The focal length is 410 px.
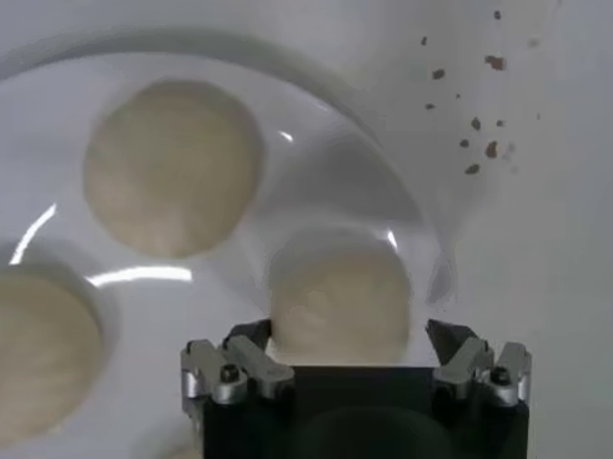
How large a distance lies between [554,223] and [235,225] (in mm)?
209

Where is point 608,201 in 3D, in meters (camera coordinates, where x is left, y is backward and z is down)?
(-0.207, -0.265, -0.019)

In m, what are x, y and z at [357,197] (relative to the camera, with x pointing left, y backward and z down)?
(-0.030, -0.238, -0.019)

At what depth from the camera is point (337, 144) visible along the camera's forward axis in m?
0.228

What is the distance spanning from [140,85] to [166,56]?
0.020m

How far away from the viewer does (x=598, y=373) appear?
277mm

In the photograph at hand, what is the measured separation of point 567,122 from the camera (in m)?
0.258

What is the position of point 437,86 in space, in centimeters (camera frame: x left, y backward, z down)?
(-8.1, -24.6, -8.7)

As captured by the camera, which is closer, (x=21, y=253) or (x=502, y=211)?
(x=21, y=253)

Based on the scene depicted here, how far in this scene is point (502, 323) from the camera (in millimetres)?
265

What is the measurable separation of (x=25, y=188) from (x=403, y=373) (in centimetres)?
20.7

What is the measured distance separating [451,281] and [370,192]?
0.081 meters

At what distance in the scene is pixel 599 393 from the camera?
10.96 inches

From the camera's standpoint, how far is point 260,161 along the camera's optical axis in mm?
229

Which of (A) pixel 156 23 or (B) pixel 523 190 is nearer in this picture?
(A) pixel 156 23

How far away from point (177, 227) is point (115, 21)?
11.3 centimetres

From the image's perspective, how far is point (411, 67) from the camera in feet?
0.796

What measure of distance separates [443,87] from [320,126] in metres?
0.085

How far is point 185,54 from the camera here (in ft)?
0.735

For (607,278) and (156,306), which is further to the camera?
(607,278)

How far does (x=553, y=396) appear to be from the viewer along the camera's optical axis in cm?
27.5
